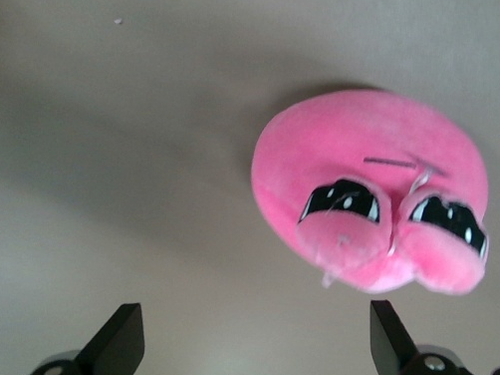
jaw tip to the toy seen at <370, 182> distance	4.4 in.
